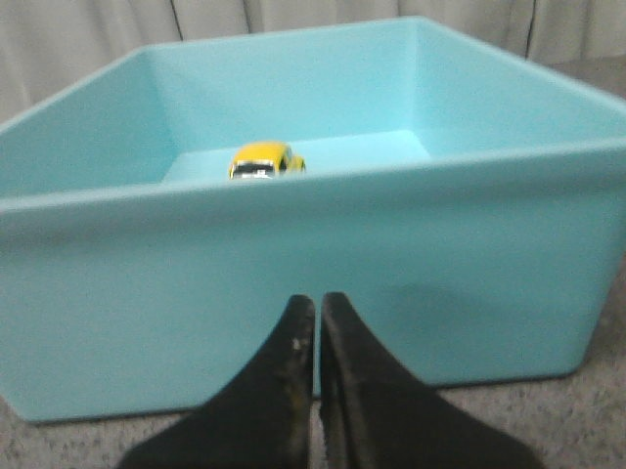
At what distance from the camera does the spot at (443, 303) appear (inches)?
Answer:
~6.2 inches
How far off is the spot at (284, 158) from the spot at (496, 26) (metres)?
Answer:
~0.420 metres
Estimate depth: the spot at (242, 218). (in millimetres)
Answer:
~137 millimetres
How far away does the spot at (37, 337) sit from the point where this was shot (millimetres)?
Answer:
~159 millimetres
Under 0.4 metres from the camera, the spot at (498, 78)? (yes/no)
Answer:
Yes
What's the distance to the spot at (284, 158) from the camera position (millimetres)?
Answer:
~325 millimetres
